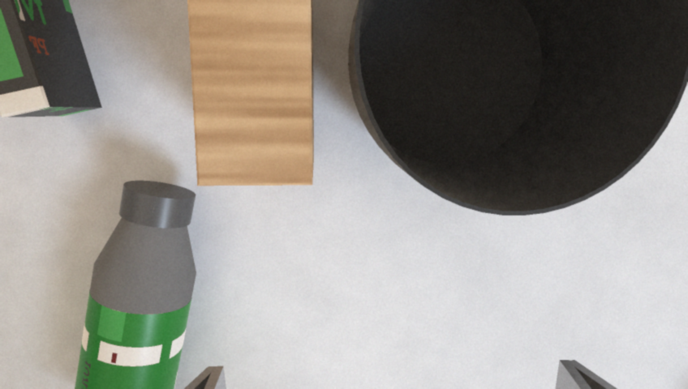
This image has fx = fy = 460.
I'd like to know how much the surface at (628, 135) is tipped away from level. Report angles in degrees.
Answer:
89 deg.
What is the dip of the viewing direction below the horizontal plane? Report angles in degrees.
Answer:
79 deg.
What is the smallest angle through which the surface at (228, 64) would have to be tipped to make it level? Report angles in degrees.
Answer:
0 deg.
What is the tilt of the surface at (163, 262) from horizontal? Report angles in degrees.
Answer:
40 deg.
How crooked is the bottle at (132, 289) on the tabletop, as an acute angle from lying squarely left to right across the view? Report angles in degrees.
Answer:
77 deg.
